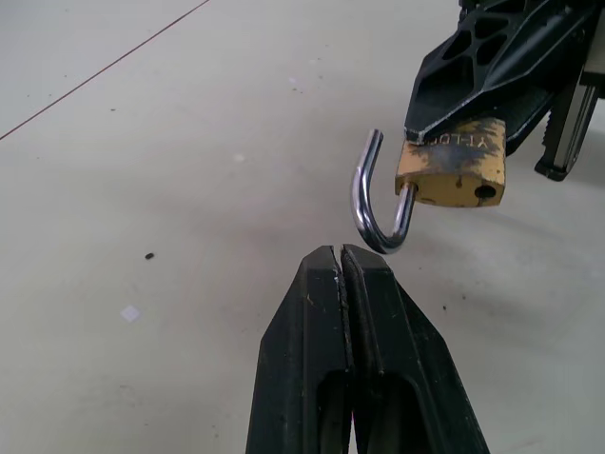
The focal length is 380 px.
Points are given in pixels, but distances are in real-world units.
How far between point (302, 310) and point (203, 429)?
66 mm

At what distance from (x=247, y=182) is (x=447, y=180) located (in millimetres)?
108

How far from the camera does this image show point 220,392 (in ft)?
0.380

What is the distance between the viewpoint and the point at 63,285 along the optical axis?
0.423 ft

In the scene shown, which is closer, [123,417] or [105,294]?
[123,417]

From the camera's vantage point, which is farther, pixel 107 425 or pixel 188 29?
pixel 188 29

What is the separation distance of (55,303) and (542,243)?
213 mm

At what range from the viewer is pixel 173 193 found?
0.165 meters

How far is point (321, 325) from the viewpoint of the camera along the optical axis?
0.064 metres

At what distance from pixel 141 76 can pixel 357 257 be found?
0.621 feet

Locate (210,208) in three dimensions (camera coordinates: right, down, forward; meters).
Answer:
(-0.040, -0.008, 0.164)

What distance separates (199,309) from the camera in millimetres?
134

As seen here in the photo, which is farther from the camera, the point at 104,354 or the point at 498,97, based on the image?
the point at 104,354

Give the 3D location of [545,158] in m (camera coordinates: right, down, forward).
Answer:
(0.090, -0.025, 0.138)

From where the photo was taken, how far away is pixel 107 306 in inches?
5.03

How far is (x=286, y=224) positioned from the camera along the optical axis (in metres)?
0.166

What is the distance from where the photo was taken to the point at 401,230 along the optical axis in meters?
0.095

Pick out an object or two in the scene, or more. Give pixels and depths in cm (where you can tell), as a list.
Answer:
- small yellowish-brass rectangular padlock (451,170): 8.7 cm
- thin silvery wire shackle (361,196)
